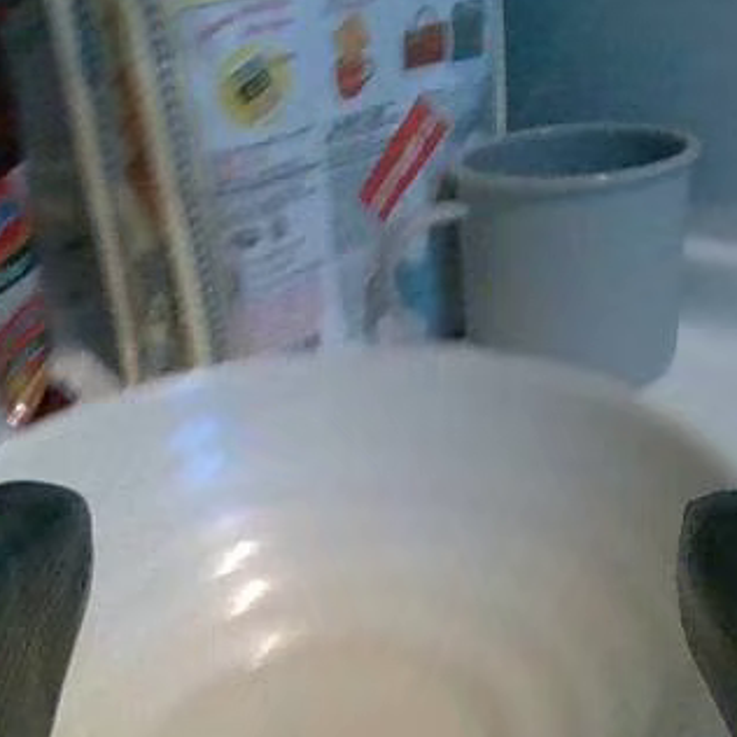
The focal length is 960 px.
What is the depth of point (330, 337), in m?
0.357
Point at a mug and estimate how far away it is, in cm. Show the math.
Position in the image: (598, 302)
Edges: (396, 223), (683, 260)
Apparent size = √((683 − 396)² + (260 − 223)²) = 289 px
Real size ≈ 10.4 cm
Distance from the camera = focal length × real size ÷ apparent size = 960 × 10.4 ÷ 289 = 34.5 cm
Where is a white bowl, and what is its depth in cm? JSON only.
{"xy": [385, 567], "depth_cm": 22.5}
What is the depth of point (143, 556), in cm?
22.0
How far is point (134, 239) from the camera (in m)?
0.347
